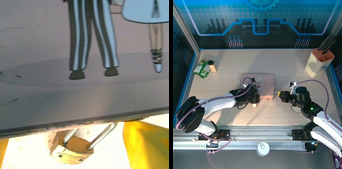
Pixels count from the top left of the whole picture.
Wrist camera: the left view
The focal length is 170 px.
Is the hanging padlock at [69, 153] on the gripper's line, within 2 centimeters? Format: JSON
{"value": false}
